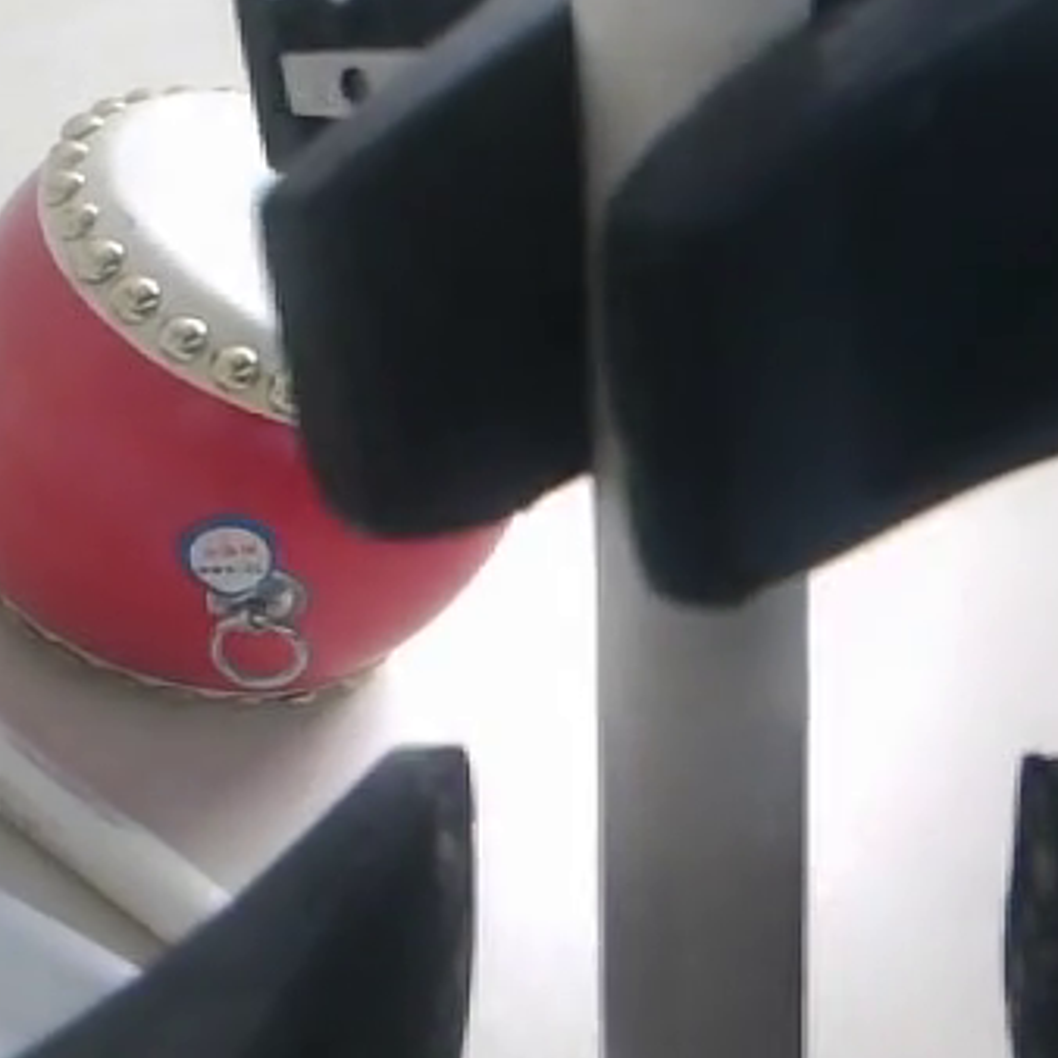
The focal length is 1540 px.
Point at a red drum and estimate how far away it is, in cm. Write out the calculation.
Location: (111, 458)
Edge pixels: (18, 184), (324, 687)
Size in the image = sqrt((324 - 18)^2 + (687 - 184)^2) = 589 px
Actual size: about 12.7 cm
Distance = focal length * actual size / size in the image = 1540 * 12.7 / 589 = 33.2 cm
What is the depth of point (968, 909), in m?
0.458
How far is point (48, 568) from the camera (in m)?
0.333
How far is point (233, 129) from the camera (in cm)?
36.2
